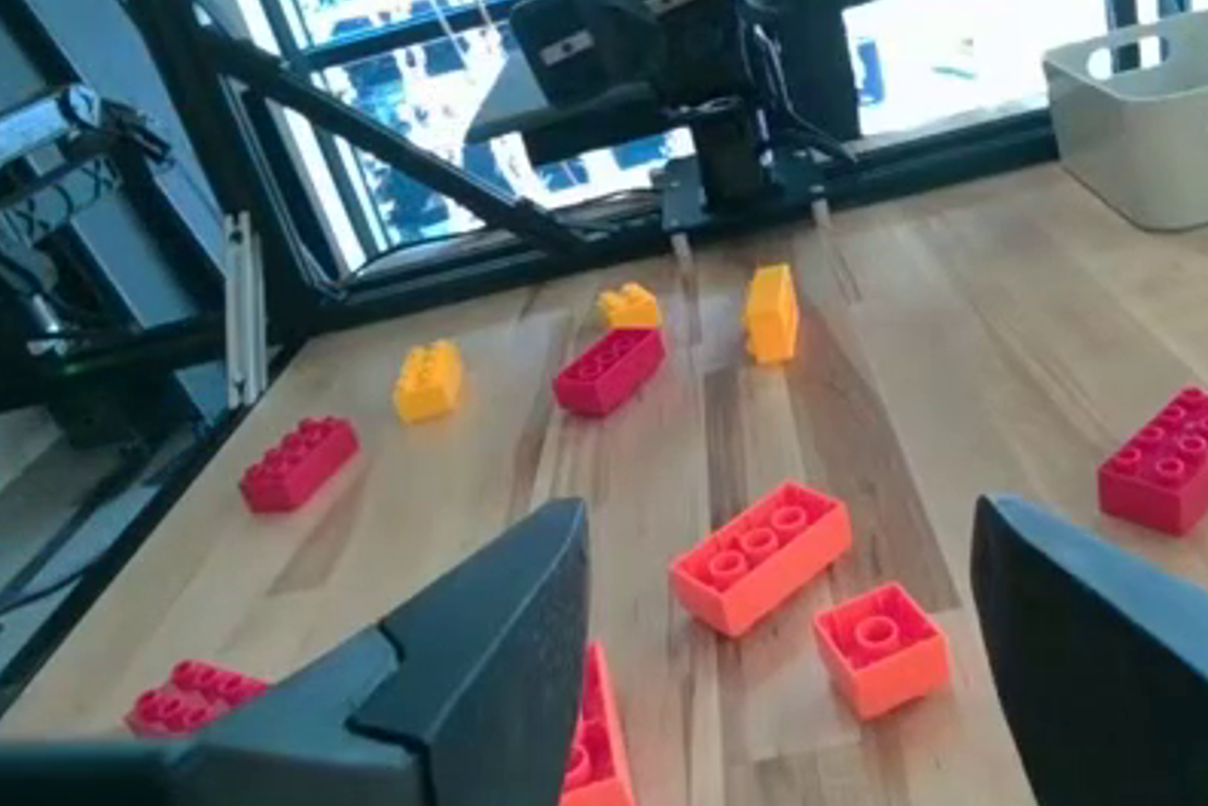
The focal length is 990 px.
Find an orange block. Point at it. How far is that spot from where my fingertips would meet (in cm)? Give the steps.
Where the fingertips would meet: pixel (794, 538), depth ≈ 10.9 cm
Orange block: pixel (764, 554), depth ≈ 36.2 cm
Forward = object depth - fingertip depth = 36.2 - 10.9 = 25.3 cm
Right of the fingertips ≈ 1.3 cm
Down from the fingertips ≈ 4.9 cm
Straight-line distance = √(forward² + right² + down²) = √(25.3² + 1.3² + 4.9²) = 25.8 cm
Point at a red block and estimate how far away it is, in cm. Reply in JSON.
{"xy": [1191, 453], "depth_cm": 35.1}
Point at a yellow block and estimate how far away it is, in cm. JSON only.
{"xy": [431, 367], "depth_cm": 60.7}
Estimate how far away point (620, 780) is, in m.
0.28
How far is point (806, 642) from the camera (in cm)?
34.3
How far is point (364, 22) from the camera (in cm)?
354.9
